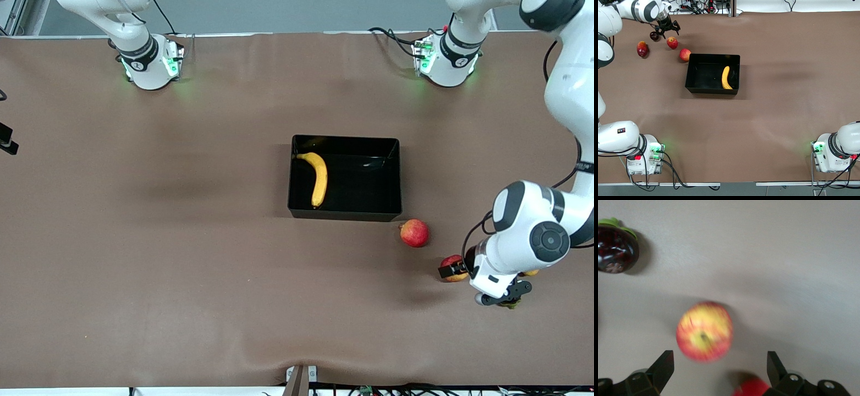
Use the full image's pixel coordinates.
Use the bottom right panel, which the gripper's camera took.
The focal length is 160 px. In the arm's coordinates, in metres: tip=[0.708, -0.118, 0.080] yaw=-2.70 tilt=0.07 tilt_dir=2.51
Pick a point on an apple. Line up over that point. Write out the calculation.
Apple: at (705, 331)
Where the gripper would land: (720, 350)
Error right in the image ≈ -0.017 m
Error up in the image ≈ 0.025 m
Image right, in the arm's axes = (cos(yaw), sin(yaw)) = (cos(-2.70), sin(-2.70)) = (-0.904, -0.427)
Image up, in the arm's axes = (-sin(yaw), cos(yaw)) = (0.427, -0.904)
Move = error right · image right + error up · image up = -0.017 · (-0.904, -0.427) + 0.025 · (0.427, -0.904) = (0.026, -0.015) m
New position = tip + move = (0.708, -0.118) + (0.026, -0.015) = (0.734, -0.133) m
Length of the move = √(0.026² + (-0.015)²) = 0.030 m
Lined up already (within 0.02 m)? 0.030 ≥ 0.02, so no
